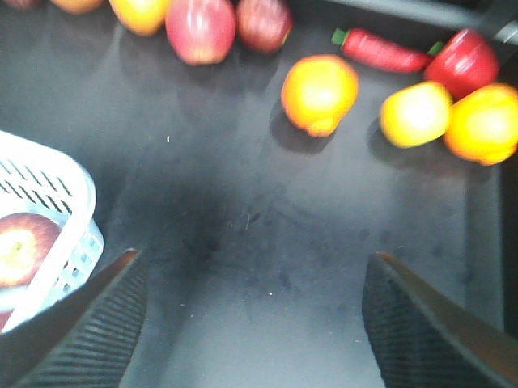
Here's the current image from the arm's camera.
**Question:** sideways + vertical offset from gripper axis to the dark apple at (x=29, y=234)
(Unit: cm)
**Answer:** Move the gripper 22.1 centimetres to the left and 11.8 centimetres down.

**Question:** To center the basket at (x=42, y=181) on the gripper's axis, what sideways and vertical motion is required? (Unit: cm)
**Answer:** Aligning the claw with the basket at (x=42, y=181) in the gripper's own frame takes 20.7 centimetres to the left and 6.9 centimetres down.

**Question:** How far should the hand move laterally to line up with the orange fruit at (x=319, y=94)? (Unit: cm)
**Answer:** Estimate: 7.5 centimetres to the right.

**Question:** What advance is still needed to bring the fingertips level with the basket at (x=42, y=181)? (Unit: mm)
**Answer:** Roughly 263 millimetres.

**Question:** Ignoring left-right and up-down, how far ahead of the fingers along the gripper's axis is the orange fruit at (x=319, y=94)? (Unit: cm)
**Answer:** Roughly 38.8 centimetres ahead of the tips.

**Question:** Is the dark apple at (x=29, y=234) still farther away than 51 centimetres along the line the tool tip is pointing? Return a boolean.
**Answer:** false

